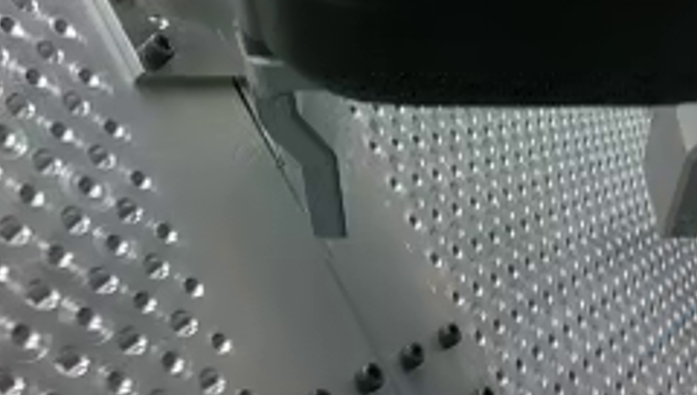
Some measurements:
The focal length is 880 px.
**From the camera's point of view, is the spot at x=634, y=140 or the spot at x=106, y=376 farther away? Tell me briefly.**
The spot at x=634, y=140, by depth.

**Distance from camera to the spot at x=625, y=227 minus distance to the spot at x=123, y=146: what is it? Tell me briefly.**
It's 28.6 centimetres deeper.

**Depth of the spot at x=222, y=393 from the viewer? Tell me briefly.**
Roughly 27.7 centimetres.

**closer to camera: the spot at x=97, y=143 or the spot at x=451, y=329? Tell me briefly.**
Pretty sure it's the spot at x=97, y=143.

